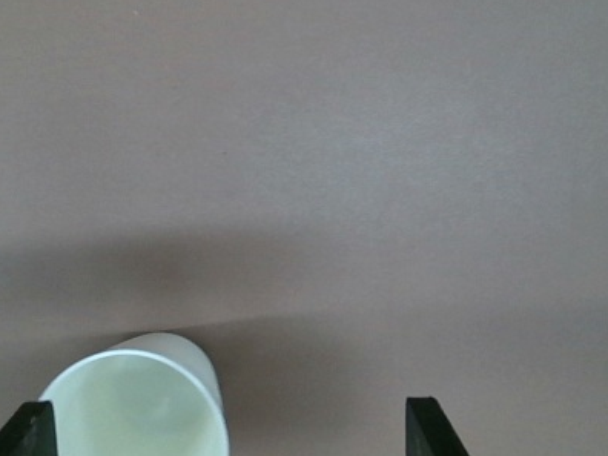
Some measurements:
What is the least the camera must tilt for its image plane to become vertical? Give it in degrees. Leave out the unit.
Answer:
87
